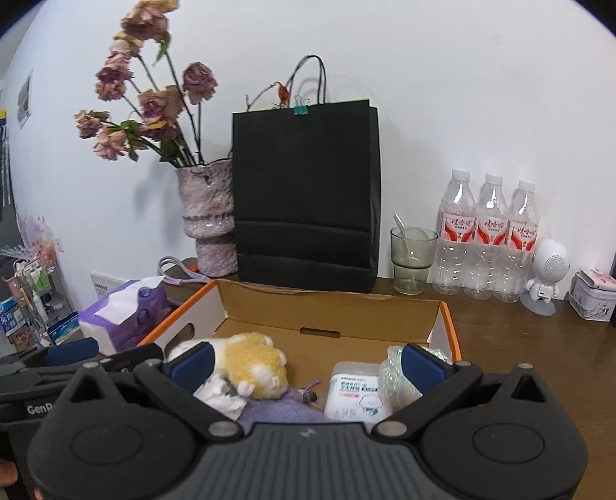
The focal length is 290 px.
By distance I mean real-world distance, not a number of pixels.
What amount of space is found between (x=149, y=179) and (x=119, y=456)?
845 mm

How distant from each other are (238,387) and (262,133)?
39.5cm

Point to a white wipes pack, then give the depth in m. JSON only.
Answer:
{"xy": [356, 392], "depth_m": 0.254}

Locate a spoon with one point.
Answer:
(402, 229)

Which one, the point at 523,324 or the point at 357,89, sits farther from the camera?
the point at 357,89

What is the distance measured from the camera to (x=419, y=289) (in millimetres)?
493

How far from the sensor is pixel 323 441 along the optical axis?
5.2 centimetres

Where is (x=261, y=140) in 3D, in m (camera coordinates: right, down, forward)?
(-0.081, -0.232, 0.441)

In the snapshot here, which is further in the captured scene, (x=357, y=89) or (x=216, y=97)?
(x=216, y=97)

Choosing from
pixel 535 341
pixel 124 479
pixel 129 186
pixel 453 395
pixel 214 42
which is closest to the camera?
pixel 124 479

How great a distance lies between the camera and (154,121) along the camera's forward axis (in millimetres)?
371

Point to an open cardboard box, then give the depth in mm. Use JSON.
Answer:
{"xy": [327, 307], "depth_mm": 388}

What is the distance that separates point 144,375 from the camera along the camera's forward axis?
74 mm

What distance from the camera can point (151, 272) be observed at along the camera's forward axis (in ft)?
2.816

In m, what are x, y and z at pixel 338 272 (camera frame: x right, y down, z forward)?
(0.049, -0.008, 0.477)

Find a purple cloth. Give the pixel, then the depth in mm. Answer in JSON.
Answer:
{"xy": [277, 410], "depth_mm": 233}

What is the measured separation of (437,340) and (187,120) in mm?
622

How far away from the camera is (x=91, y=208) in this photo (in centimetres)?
87.2

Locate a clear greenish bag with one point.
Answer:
[396, 369]

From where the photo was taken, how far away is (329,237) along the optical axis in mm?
460

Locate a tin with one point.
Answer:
[593, 294]

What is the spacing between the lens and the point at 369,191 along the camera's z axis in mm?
400

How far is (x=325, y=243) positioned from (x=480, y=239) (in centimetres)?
26.9
